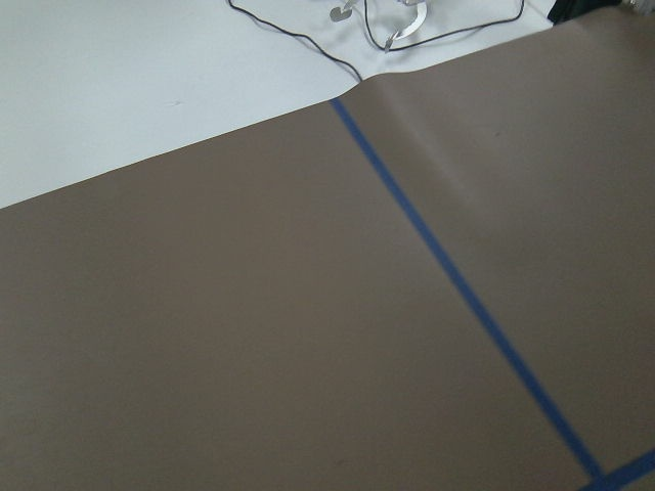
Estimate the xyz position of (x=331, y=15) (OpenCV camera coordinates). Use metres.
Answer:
(0.005, -0.337, 0.690)

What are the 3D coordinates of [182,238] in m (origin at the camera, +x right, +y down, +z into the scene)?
(-0.125, -0.008, 0.411)

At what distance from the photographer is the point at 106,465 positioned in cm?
32.0

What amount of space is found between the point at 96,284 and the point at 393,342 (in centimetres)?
24.5

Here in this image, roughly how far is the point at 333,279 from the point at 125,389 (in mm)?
174

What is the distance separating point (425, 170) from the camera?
434 mm

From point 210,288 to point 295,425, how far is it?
128mm

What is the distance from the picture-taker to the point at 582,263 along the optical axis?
37.5 cm

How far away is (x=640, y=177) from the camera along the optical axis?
417mm

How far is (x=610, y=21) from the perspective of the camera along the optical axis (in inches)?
20.80

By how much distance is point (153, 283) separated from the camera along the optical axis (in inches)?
15.32

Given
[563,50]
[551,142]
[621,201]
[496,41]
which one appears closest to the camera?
[621,201]

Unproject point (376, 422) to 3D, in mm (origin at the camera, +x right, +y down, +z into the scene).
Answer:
(33, 119, 324)

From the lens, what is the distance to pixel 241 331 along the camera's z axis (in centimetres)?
36.4

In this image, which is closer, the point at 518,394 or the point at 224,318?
the point at 518,394

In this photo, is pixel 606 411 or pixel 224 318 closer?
pixel 606 411

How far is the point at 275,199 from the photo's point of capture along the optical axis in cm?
42.6

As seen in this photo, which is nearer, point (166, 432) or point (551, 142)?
point (166, 432)

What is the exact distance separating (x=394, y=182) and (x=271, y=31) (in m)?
0.430

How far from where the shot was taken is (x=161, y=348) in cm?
36.0

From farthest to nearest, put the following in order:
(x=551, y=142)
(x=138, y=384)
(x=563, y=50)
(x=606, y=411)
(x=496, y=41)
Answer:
(x=496, y=41) → (x=563, y=50) → (x=551, y=142) → (x=138, y=384) → (x=606, y=411)

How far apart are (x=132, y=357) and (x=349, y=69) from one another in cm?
48.9

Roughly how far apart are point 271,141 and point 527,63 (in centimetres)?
28.2
